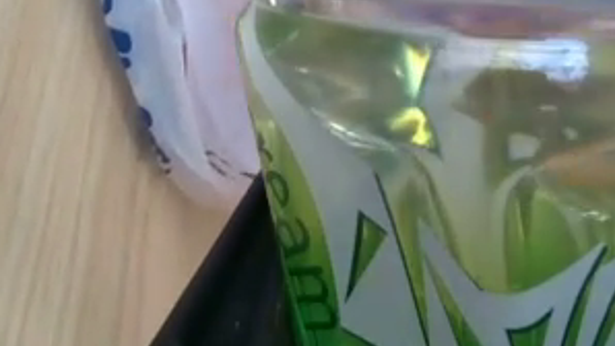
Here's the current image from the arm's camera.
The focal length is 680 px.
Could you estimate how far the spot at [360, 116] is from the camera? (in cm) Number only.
7.3
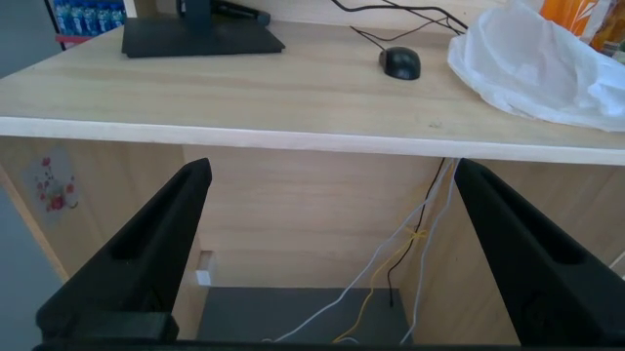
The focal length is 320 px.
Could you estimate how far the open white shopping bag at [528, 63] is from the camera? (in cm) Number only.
35.4
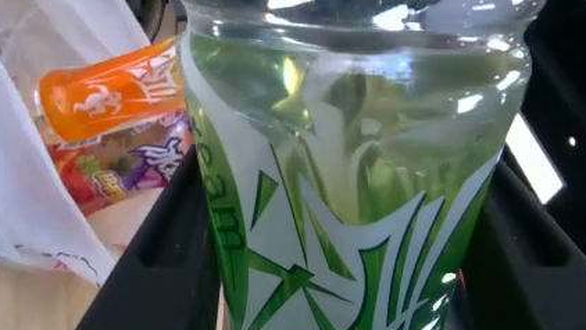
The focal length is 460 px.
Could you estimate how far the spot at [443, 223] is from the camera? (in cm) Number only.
8.2
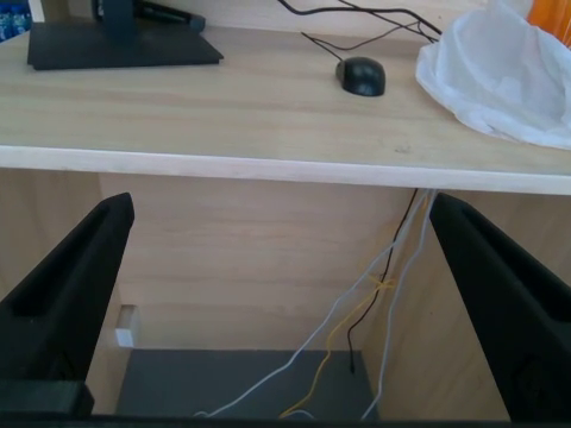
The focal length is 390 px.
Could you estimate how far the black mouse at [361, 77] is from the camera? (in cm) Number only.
46.0
